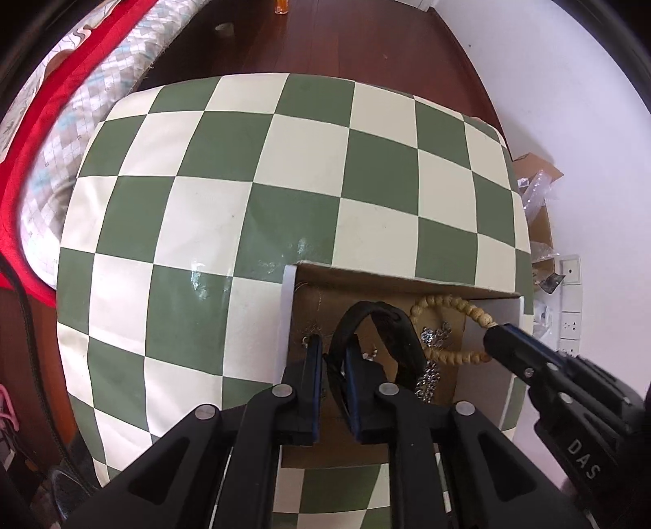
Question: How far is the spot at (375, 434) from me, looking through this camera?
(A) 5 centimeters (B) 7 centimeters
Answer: B

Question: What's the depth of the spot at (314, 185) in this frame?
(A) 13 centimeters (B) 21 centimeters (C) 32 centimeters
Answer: B

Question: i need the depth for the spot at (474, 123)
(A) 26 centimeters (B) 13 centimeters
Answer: A

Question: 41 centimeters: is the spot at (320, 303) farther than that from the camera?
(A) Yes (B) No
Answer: B

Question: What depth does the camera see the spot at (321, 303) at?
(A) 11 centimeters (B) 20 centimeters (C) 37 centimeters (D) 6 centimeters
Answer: B

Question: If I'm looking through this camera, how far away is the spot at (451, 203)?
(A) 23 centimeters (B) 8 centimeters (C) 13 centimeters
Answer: A

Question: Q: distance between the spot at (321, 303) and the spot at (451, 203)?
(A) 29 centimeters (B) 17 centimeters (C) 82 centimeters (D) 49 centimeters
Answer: B

